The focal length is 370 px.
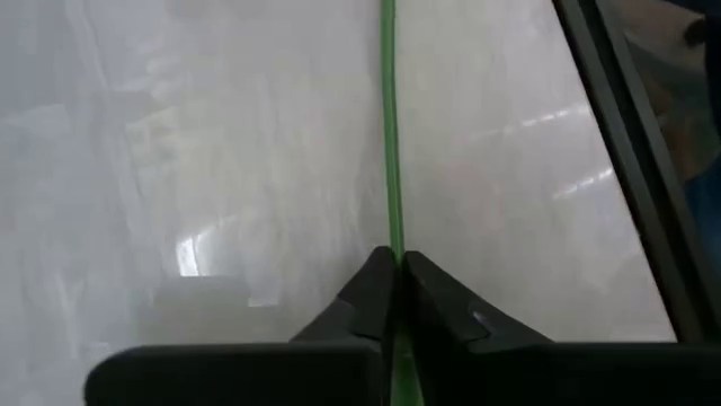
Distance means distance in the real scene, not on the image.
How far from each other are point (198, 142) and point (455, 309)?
79 mm

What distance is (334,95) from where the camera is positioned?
103mm

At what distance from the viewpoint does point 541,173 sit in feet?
0.355

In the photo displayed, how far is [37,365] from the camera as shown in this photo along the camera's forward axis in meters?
0.094

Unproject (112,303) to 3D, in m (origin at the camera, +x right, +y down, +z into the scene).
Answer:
(-0.067, 0.026, 0.096)

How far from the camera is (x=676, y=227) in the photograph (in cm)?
11.2

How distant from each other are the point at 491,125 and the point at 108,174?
108 mm

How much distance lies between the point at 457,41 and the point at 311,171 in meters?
0.058

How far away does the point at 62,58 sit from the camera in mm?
97

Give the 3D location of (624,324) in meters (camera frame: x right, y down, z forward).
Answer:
(0.079, 0.036, 0.110)

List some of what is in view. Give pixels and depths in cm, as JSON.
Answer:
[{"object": "thin green stem", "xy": [388, 147], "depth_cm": 10.6}]

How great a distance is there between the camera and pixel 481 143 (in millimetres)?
107

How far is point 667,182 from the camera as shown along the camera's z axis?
4.41 inches

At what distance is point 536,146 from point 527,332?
66 millimetres

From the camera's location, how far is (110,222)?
0.317 ft
